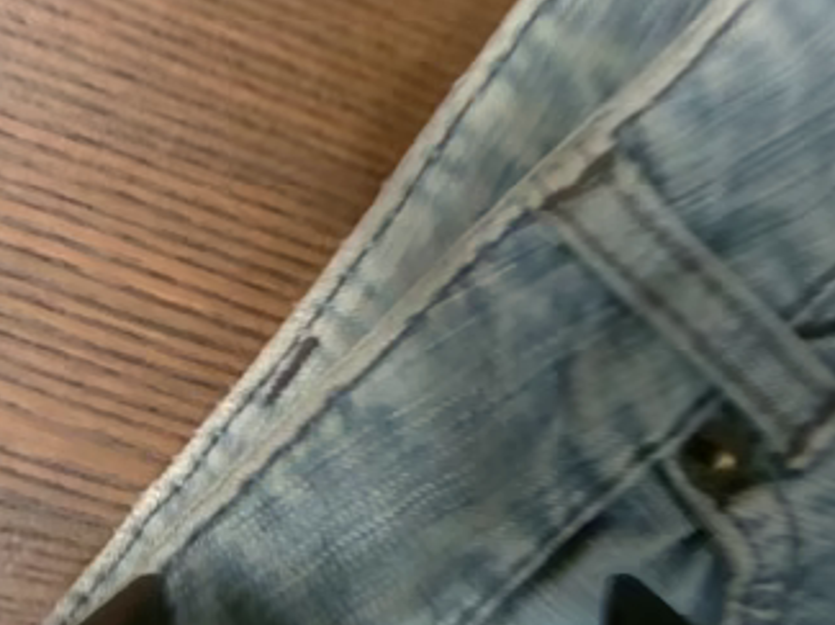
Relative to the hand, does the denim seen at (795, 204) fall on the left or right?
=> Right
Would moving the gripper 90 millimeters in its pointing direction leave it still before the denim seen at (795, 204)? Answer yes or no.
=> No
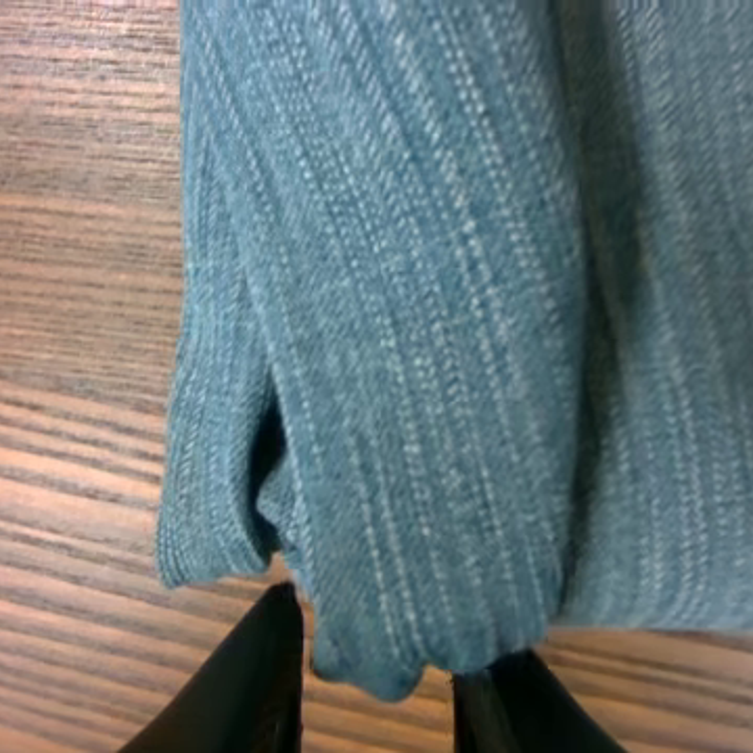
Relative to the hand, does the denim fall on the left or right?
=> Right
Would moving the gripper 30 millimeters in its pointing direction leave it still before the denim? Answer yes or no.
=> No
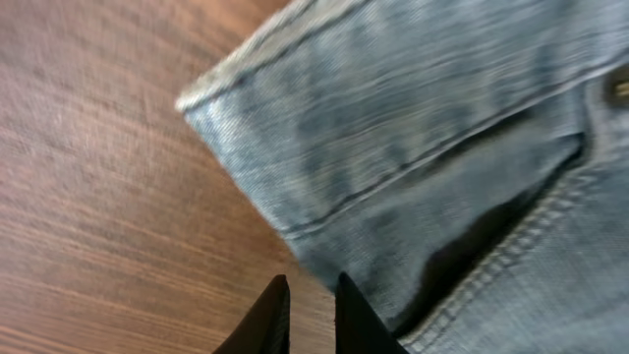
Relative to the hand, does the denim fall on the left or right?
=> Right
